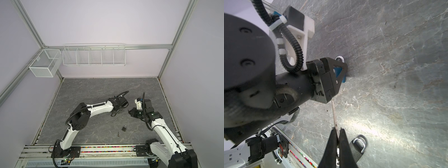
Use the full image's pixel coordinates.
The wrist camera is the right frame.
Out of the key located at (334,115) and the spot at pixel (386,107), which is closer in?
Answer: spot at pixel (386,107)
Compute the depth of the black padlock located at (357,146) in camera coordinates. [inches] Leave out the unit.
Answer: 8.3
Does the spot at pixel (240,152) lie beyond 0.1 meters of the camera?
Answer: Yes
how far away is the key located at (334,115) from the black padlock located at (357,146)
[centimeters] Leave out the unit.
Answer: 8.2
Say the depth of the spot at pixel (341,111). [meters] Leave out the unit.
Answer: 0.243
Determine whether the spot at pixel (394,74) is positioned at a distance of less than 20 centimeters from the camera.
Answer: Yes
